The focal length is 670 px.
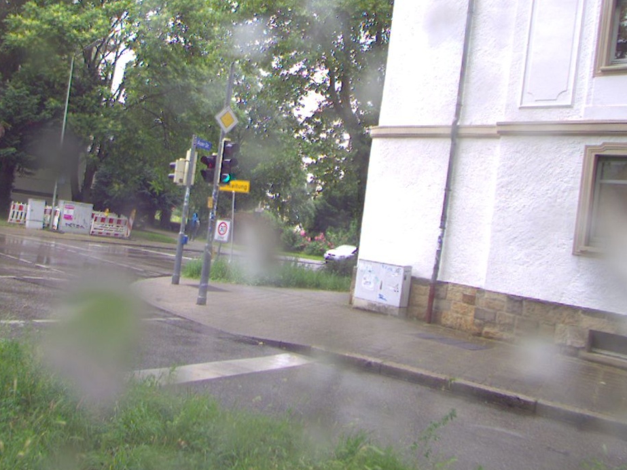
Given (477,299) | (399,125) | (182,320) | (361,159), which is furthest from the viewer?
(361,159)

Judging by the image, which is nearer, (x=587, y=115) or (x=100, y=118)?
(x=587, y=115)

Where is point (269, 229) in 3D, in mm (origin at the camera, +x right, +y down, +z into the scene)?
(-3766, -387, 55273)

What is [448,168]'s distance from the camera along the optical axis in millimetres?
14162

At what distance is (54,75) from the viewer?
31.2 m

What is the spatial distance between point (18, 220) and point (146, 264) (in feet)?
40.0

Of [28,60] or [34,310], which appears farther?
[28,60]

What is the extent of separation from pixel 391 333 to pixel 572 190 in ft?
13.0

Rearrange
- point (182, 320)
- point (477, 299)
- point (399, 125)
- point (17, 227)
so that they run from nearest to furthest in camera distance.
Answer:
point (182, 320) → point (477, 299) → point (399, 125) → point (17, 227)

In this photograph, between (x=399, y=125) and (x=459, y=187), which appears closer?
(x=459, y=187)

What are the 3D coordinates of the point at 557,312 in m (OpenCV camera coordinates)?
(4.10, 1.28, 12.32)

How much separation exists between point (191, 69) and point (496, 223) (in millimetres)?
25816

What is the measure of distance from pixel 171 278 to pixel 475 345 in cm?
896

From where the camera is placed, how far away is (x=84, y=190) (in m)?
38.7

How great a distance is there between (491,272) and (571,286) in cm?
140

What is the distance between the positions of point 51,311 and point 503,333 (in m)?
7.99

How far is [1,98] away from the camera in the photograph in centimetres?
3061

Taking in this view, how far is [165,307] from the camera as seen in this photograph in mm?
12200

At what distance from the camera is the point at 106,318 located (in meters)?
9.73

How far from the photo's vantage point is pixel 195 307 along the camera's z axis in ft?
40.8

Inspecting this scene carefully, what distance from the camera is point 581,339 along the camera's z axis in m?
12.1

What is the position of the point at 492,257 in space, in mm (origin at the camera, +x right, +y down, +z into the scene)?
(3264, 400, 13173)

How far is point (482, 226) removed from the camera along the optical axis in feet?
44.6
